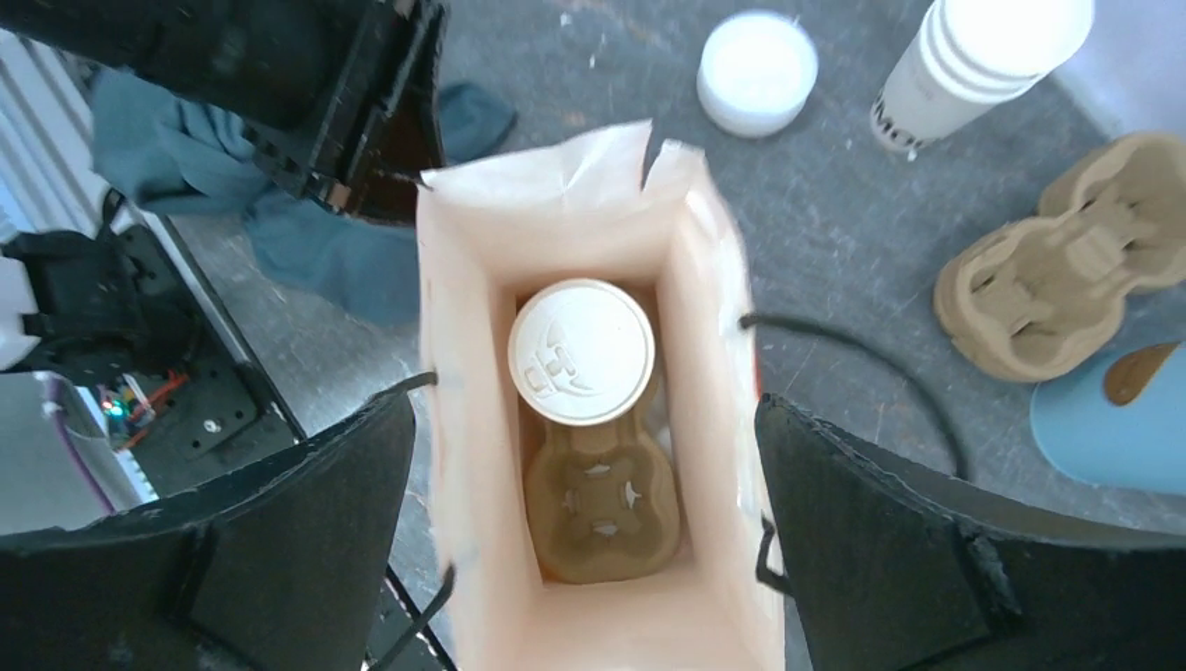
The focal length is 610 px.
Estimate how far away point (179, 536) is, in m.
0.065
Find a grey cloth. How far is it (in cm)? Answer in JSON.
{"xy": [171, 147], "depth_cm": 41.6}
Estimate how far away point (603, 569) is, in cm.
42.7
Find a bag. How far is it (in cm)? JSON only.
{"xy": [537, 217], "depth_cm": 27.3}
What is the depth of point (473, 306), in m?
0.301
